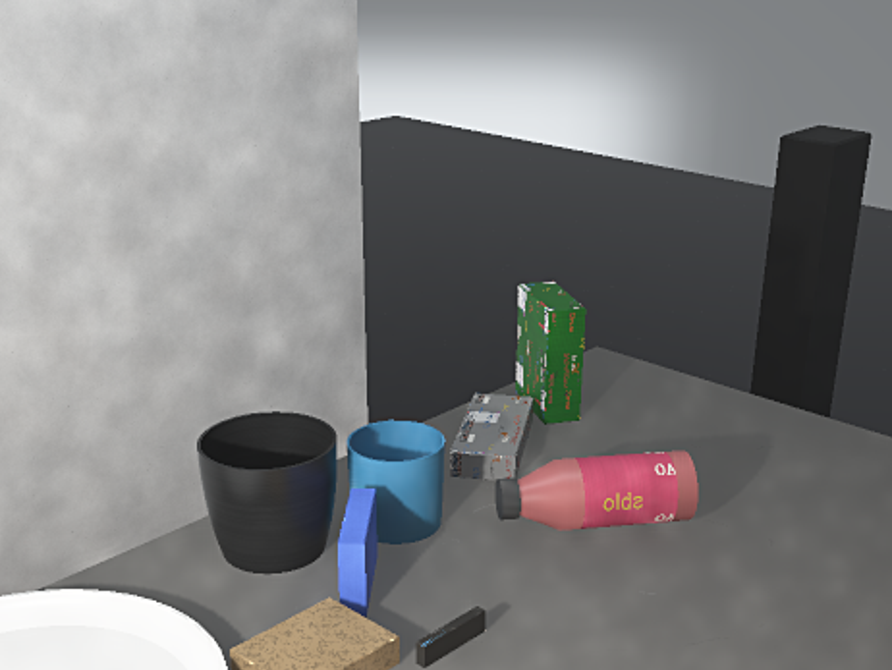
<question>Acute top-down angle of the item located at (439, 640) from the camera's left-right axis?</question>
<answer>approximately 46°</answer>
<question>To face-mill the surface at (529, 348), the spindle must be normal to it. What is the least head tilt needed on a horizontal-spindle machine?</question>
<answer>approximately 0°</answer>
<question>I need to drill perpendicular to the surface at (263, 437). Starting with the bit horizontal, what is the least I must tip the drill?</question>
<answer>approximately 3°</answer>
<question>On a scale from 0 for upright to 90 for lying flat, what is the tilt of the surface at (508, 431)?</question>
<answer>approximately 90°</answer>
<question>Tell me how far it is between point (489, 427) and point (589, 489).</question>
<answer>approximately 15.9 centimetres</answer>
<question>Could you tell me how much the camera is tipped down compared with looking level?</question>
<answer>approximately 20°</answer>
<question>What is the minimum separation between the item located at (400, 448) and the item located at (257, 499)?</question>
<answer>approximately 1.2 centimetres</answer>
